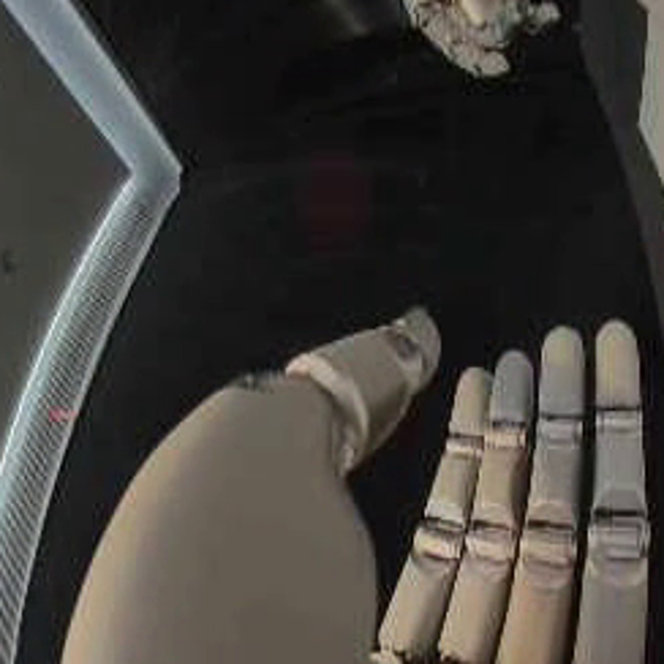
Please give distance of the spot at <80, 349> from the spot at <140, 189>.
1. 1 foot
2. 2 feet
2.

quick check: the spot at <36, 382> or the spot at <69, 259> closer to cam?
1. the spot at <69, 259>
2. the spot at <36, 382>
2.

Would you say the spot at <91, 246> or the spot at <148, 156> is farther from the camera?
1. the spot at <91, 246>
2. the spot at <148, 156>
2.

